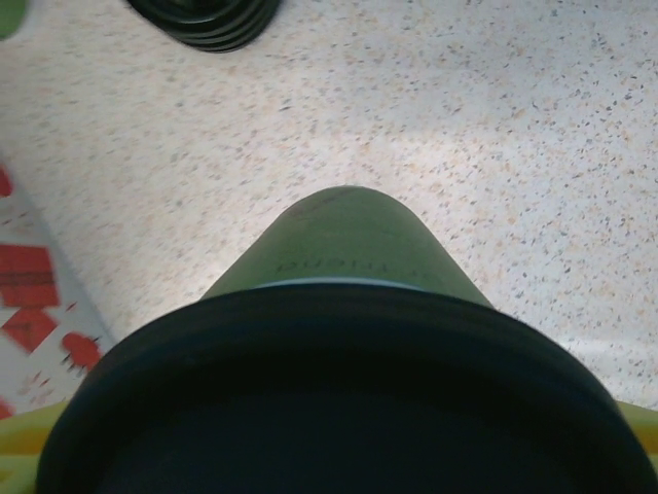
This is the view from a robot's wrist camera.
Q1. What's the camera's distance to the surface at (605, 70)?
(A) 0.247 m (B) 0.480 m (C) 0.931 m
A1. A

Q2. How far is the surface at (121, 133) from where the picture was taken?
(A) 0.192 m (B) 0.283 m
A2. B

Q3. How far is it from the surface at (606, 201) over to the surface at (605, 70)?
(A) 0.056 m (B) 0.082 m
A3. B

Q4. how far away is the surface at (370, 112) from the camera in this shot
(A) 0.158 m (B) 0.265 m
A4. B

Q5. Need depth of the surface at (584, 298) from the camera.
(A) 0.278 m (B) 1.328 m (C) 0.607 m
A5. A

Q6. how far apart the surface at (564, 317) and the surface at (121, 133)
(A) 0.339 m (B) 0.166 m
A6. A

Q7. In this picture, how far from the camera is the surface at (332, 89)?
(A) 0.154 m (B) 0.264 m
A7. B

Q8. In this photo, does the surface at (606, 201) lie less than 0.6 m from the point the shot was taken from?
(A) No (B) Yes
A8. B

